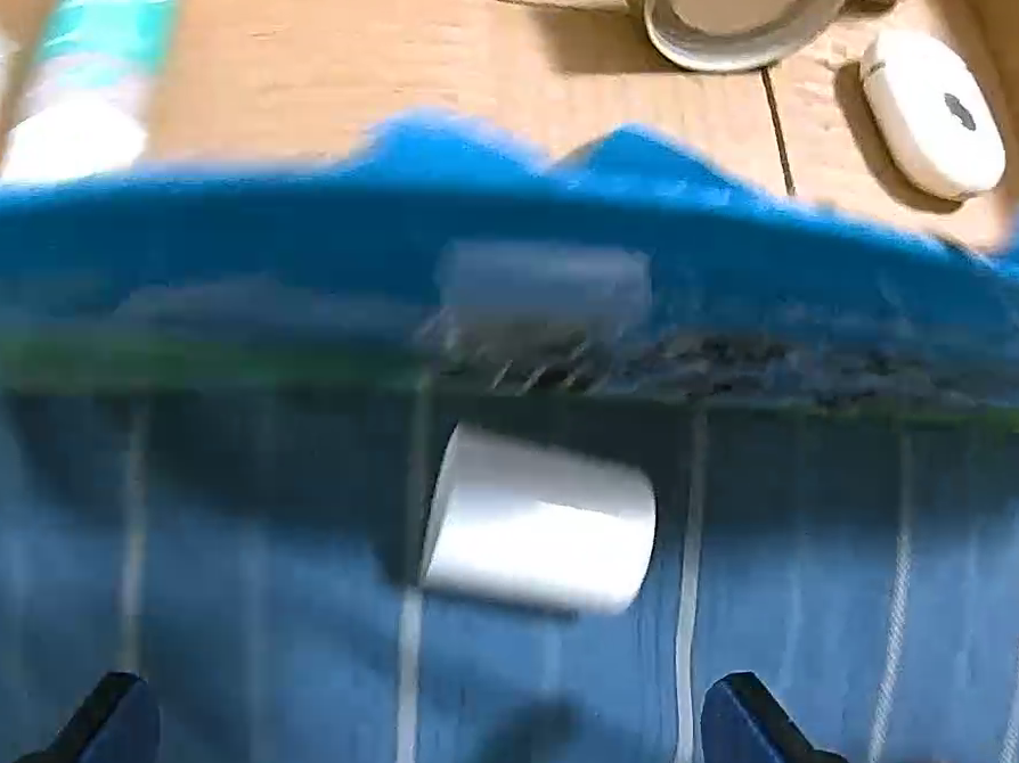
Is more or less of the tube found on the photo's right half than on its left half?
Less
If the white cylinder at pixel (537, 536) were pushed toward the left edge of the photo, would it get horizontally farther from the tube?
No
Say the blue striped cloth at pixel (252, 730) is blown leftward. Does it drift toward the edge or the middle of the image?
The edge
If objects in the photo were listed from top to bottom, which of the white cylinder at pixel (537, 536) or the tube would come earlier?
The tube
If you stood in front of the camera looking at it, would the white case at pixel (936, 115) be on your right?
No
